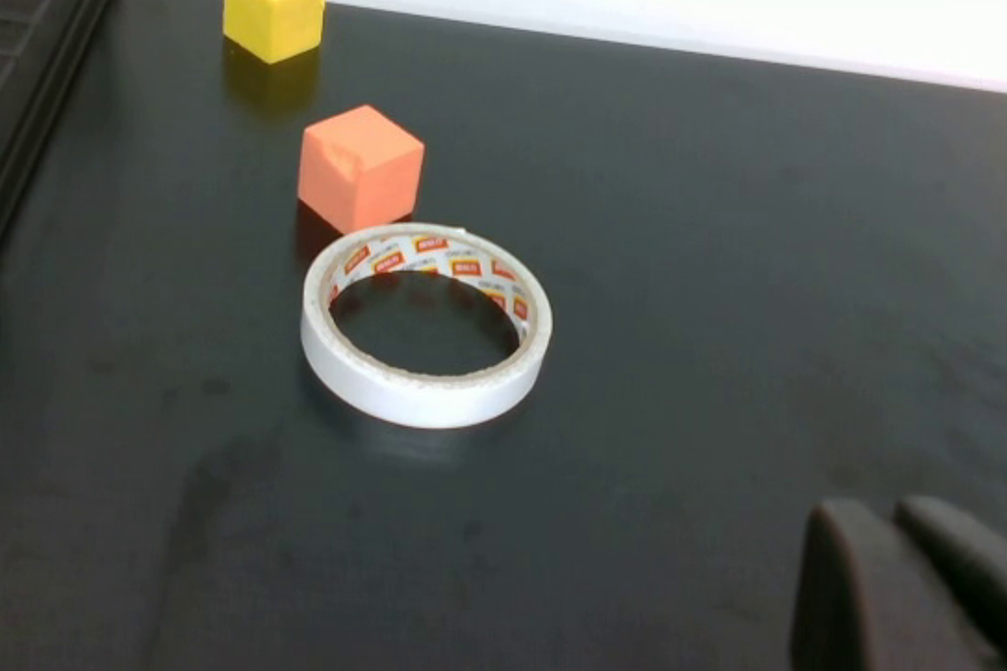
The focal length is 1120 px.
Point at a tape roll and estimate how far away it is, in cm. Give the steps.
Location: (390, 393)
Opposite edges: (303, 312), (548, 339)
Apparent span = sqrt((548 - 303)**2 + (339 - 312)**2) = 246 px
Physical span ~ 8.8 cm
Depth = focal length * physical span / apparent span = 1120 * 8.8 / 246 = 40.1 cm
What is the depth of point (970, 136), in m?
0.618
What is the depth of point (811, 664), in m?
0.113
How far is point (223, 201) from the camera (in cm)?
46.6
